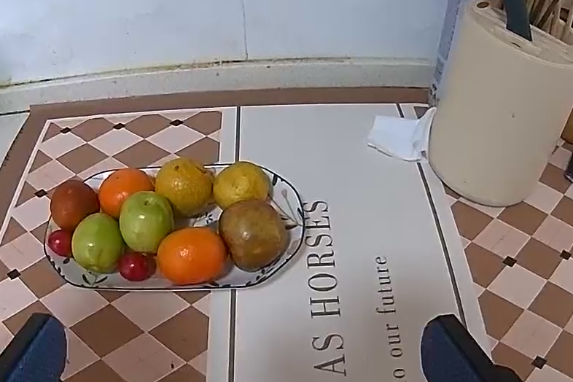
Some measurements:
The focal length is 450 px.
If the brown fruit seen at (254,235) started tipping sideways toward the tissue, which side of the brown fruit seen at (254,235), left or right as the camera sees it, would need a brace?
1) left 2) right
2) right
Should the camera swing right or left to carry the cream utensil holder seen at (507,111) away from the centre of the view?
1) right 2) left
2) left
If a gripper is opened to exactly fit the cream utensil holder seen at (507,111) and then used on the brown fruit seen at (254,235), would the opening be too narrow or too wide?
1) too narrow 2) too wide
2) too wide
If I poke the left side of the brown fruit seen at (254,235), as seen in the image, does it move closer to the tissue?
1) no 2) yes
2) yes
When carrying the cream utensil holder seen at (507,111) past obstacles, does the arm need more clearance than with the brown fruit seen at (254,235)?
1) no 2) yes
2) yes
